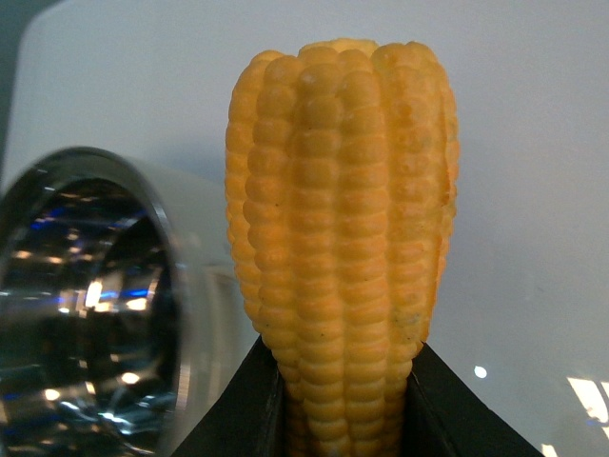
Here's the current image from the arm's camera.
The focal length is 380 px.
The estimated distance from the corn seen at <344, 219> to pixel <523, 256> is 24cm.
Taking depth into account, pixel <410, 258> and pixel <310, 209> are 2cm apart.
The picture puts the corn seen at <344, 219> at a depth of 7cm.
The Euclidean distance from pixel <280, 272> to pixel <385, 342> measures 2cm.
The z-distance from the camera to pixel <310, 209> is 7cm.
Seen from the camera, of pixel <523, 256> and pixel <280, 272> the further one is pixel <523, 256>.
